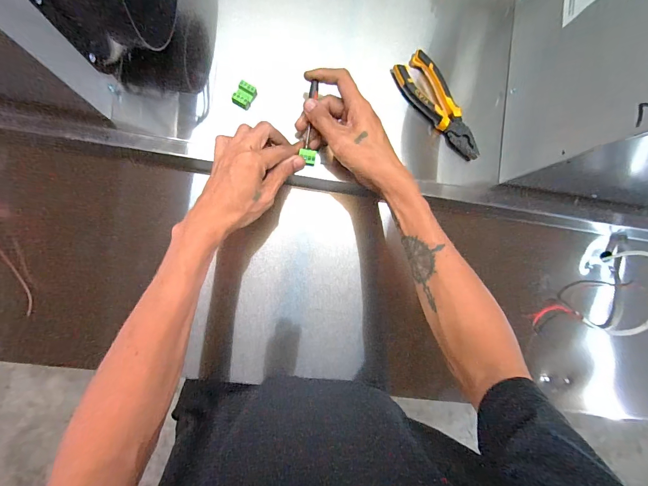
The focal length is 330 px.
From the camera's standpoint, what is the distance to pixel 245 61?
0.763m

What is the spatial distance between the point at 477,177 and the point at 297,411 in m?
0.436

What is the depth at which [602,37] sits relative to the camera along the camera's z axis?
32.4 cm

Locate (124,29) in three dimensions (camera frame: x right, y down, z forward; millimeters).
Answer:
(-226, -242, 370)

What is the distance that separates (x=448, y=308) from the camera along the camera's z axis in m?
0.355

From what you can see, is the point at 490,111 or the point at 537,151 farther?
the point at 490,111

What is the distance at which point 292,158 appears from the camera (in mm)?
394

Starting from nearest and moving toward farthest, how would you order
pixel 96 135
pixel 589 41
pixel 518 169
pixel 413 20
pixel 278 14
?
1. pixel 589 41
2. pixel 96 135
3. pixel 518 169
4. pixel 413 20
5. pixel 278 14

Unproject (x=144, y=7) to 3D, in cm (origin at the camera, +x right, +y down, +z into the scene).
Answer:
(-20.6, -27.1, 37.7)

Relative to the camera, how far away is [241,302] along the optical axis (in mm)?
676

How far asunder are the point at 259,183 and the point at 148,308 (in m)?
0.169

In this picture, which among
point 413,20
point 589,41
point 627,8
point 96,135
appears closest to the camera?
point 627,8

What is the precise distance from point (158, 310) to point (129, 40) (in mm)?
315

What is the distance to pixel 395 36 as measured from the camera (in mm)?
683

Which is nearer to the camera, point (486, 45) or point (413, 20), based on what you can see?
point (486, 45)

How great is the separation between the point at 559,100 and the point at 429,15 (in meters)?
0.380

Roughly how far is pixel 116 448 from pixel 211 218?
21.5cm

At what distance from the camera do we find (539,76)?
40.6cm

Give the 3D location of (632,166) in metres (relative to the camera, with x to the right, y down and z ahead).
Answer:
(0.525, -0.130, 0.559)

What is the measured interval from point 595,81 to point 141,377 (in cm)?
51.7

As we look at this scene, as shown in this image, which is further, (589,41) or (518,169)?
(518,169)

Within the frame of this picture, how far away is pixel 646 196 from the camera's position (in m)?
0.549

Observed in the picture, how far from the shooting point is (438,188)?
63.0 centimetres
